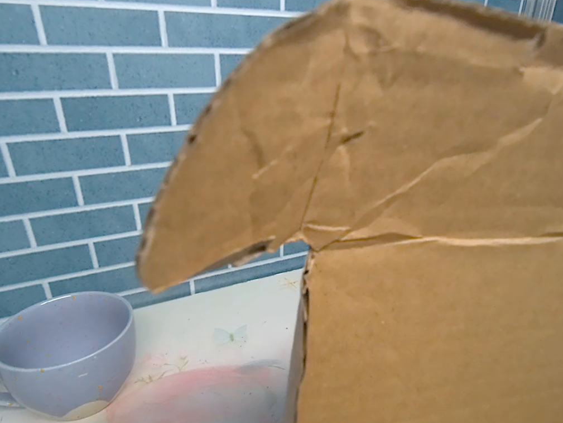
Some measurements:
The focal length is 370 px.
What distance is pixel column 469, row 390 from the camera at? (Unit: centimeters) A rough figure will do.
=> about 13 centimeters
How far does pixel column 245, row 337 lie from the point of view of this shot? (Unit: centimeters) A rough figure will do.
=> about 45 centimeters
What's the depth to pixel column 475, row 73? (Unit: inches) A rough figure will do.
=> about 3 inches
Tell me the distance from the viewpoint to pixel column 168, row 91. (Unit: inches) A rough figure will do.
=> about 20 inches
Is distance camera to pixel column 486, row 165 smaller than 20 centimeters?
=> yep
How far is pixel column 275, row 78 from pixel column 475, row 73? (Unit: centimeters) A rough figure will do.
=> about 4 centimeters
